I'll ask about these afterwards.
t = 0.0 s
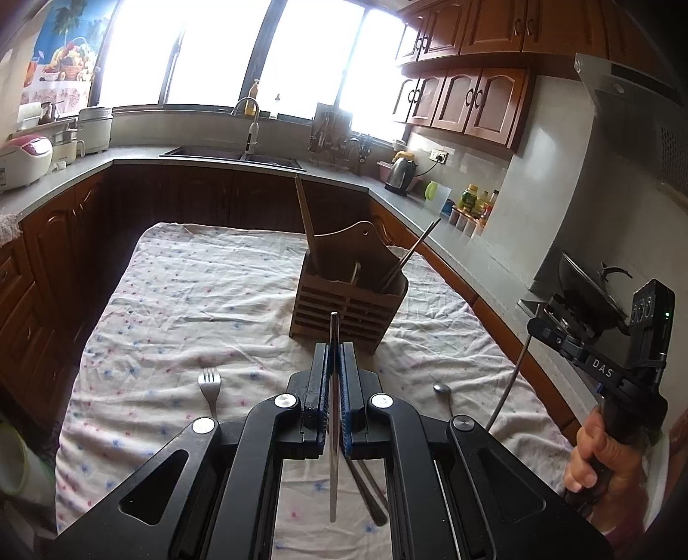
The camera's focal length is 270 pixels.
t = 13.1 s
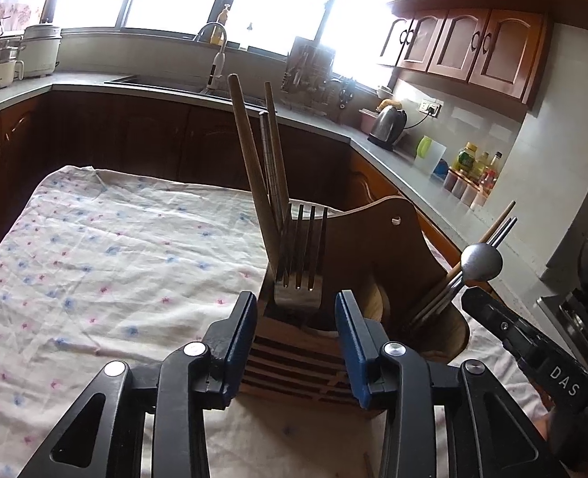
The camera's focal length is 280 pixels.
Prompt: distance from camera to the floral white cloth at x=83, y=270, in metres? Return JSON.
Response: {"value_m": 0.241}

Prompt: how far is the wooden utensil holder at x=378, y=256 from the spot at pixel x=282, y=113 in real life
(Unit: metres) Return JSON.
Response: {"value_m": 1.116}

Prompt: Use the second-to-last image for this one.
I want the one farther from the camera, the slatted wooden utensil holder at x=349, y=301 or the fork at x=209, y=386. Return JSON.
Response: {"value": "slatted wooden utensil holder"}

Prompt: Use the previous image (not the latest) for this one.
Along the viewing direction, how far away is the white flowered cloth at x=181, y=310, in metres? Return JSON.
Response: {"value_m": 0.375}

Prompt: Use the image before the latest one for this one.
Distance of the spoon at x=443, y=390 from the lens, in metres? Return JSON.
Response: {"value_m": 0.375}

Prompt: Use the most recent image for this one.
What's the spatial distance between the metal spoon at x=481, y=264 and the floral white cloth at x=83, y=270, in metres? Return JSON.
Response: {"value_m": 0.380}

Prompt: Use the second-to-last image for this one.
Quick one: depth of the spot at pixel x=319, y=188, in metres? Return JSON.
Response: {"value_m": 1.319}

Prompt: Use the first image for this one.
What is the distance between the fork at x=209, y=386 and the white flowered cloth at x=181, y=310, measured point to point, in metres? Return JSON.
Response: {"value_m": 0.158}

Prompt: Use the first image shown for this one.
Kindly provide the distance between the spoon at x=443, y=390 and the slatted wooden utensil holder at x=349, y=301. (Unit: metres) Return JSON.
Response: {"value_m": 0.214}

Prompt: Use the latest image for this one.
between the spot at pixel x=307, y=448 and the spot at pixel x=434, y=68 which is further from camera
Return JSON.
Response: {"value": "spot at pixel x=434, y=68"}

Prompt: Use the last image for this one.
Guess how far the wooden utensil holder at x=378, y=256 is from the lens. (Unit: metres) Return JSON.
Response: {"value_m": 0.192}

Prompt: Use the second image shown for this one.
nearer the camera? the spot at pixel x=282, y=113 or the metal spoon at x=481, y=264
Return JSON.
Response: {"value": "metal spoon at x=481, y=264"}

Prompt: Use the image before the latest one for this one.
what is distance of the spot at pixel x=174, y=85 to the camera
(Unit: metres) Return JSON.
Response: {"value_m": 1.297}

